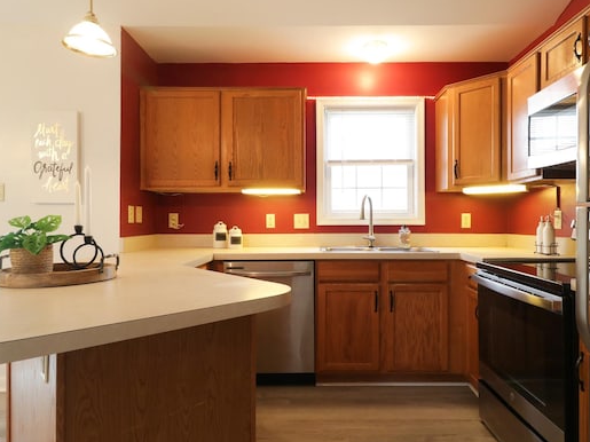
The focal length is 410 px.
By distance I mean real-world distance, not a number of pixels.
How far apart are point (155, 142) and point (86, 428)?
2.40 m

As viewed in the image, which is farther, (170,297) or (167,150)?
(167,150)

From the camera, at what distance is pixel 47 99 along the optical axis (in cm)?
270

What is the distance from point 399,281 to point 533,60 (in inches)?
62.2

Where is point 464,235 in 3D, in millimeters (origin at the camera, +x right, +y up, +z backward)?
(1421, -120, -3436)

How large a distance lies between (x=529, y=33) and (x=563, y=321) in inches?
90.7

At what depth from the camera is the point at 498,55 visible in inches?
129

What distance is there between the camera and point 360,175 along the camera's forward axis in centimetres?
349

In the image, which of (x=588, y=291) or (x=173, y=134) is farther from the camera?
(x=173, y=134)

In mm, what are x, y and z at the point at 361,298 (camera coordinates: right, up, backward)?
(453, -529, -2789)

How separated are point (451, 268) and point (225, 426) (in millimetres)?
2057

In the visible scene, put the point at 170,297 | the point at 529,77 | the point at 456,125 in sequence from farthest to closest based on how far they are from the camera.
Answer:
the point at 456,125 > the point at 529,77 > the point at 170,297

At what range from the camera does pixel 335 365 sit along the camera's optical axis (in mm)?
2780

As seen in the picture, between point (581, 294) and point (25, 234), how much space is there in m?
1.73

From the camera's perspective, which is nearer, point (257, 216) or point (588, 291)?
point (588, 291)

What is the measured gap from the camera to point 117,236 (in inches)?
106

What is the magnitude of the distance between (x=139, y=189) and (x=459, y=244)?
8.61 feet

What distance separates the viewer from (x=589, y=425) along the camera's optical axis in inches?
55.3

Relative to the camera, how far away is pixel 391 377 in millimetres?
2819

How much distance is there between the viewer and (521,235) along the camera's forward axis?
3.21 m

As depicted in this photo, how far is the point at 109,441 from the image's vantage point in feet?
3.33

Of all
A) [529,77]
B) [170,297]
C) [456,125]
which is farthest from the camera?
[456,125]

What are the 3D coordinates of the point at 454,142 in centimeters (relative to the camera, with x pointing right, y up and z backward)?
(118, 58, -304)
